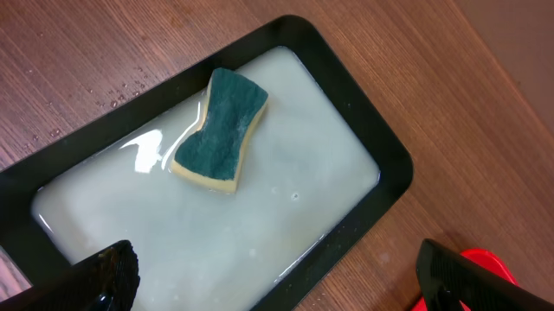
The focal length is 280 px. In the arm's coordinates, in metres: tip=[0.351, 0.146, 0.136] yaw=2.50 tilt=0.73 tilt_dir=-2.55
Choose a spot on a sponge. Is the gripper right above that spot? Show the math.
Sponge: pixel (206, 162)
Where the gripper would land: (225, 233)
Offset right in the picture ≈ -0.019 m
Offset up in the picture ≈ 0.053 m
Picture right, in the arm's axes = (cos(yaw), sin(yaw)) = (cos(2.50), sin(2.50)) = (-0.801, 0.598)
Picture up, in the arm's axes = (-sin(yaw), cos(yaw)) = (-0.598, -0.801)
Move = offset right * picture right + offset up * picture up = -0.019 * (-0.801, 0.598) + 0.053 * (-0.598, -0.801) = (-0.016, -0.054) m
Goal = tip + move = (0.351, 0.146) + (-0.016, -0.054) = (0.335, 0.092) m
Length of the move = sqrt((-0.016)^2 + (-0.054)^2) = 0.056 m
Lined up (within 0.02 m)? 0.056 >= 0.02, so no
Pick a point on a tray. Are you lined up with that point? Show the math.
Tray: pixel (289, 33)
Where the gripper would land: (225, 233)
Offset right in the picture ≈ 0.050 m
Offset up in the picture ≈ 0.186 m
Picture right, in the arm's axes = (cos(yaw), sin(yaw)) = (cos(2.50), sin(2.50)) = (-0.801, 0.598)
Picture up, in the arm's axes = (-sin(yaw), cos(yaw)) = (-0.598, -0.801)
Move = offset right * picture right + offset up * picture up = 0.050 * (-0.801, 0.598) + 0.186 * (-0.598, -0.801) = (-0.151, -0.119) m
Goal = tip + move = (0.351, 0.146) + (-0.151, -0.119) = (0.200, 0.027) m
Length of the move = sqrt((-0.151)^2 + (-0.119)^2) = 0.192 m
Lined up (within 0.02 m)? 0.192 >= 0.02, so no
